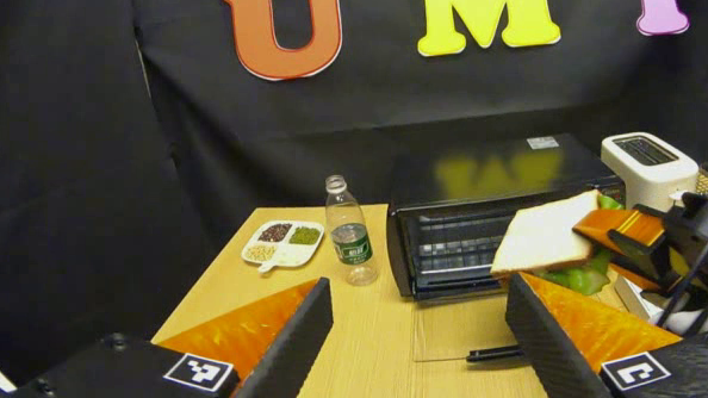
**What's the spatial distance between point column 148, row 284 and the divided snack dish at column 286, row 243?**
Roughly 0.465m.

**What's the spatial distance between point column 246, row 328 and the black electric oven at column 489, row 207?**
Roughly 0.408m.

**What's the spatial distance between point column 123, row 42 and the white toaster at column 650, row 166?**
Roughly 1.165m.

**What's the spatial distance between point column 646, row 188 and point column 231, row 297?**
Roughly 0.725m.

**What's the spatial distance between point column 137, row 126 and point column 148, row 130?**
Roughly 0.035m.

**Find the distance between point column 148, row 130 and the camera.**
Depth: 0.864m.

